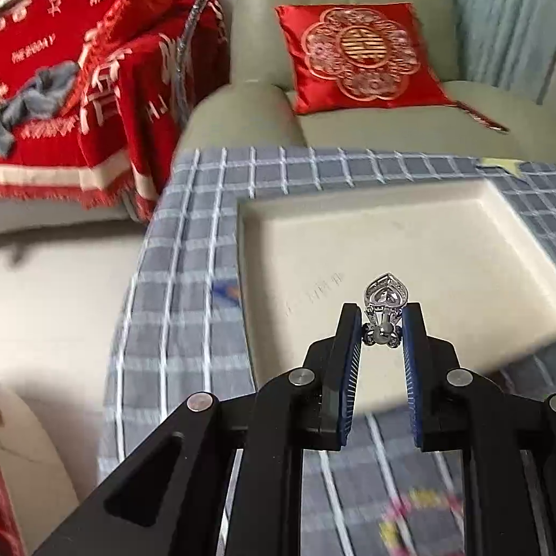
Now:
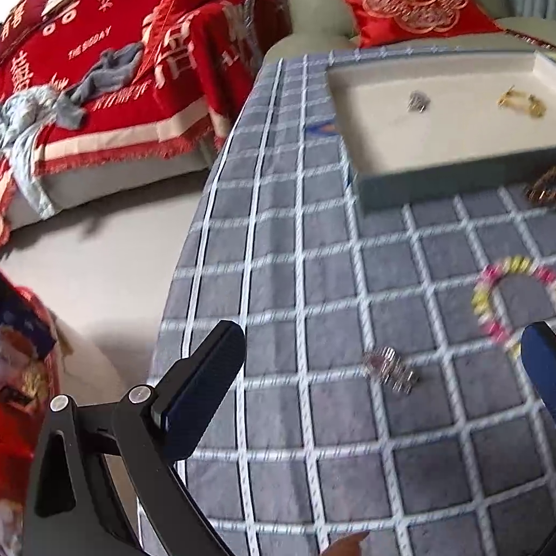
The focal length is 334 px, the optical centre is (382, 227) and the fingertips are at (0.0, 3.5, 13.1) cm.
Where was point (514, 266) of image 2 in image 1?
[423, 503]
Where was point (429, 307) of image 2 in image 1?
[343, 543]
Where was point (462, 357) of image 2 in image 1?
out of view
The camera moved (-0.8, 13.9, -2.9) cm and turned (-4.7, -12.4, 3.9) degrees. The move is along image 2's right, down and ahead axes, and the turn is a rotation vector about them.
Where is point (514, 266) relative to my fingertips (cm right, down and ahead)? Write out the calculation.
Match in image 1: (423, 503)
Lens distortion: too large to triangulate
Depth ≈ 19.7 cm
Right of the camera ≈ 8.2 cm
Down from the camera ≈ 2.4 cm
From the fingertips = (right, down, depth) − fingertips = (8.2, 2.4, 19.7) − (0.0, 3.5, 13.1) = (8.2, -1.1, 6.6) cm
Would closing now pinch that exact spot? no
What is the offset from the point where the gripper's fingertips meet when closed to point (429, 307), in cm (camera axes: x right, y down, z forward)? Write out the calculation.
Match in image 1: (343, 543)
Lens distortion: too large to triangulate
Depth ≈ 18.9 cm
Right of the camera ≈ 2.7 cm
Down from the camera ≈ 4.7 cm
From the fingertips = (right, down, depth) − fingertips = (2.7, 4.7, 18.9) − (0.0, 3.5, 13.1) = (2.7, 1.2, 5.8) cm
Would closing now pinch that exact spot? no
